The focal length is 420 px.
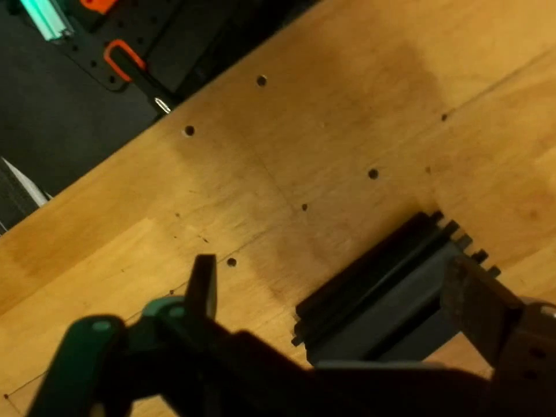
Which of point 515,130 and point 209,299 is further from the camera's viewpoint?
point 515,130

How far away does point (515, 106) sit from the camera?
0.386 metres

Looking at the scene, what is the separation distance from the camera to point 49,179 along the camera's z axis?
0.500 meters

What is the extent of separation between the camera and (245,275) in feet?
1.384

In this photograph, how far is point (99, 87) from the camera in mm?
470

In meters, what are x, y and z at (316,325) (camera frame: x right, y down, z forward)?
(0.036, 0.112, 0.410)

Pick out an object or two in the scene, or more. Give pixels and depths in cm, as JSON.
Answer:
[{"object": "black bars", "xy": [370, 307], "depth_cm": 41.0}]

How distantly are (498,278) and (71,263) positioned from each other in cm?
42.1

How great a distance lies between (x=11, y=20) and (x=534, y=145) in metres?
0.552

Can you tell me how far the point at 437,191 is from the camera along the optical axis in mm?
402

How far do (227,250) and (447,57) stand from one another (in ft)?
0.866

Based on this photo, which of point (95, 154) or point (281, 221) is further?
point (95, 154)

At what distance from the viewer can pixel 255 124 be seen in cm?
39.2

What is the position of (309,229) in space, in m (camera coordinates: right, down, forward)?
(0.030, 0.020, 0.411)

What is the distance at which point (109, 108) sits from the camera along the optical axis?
476mm

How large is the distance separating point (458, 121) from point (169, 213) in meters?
0.280

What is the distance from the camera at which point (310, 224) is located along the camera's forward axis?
1.346 ft

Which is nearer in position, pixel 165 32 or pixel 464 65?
pixel 464 65
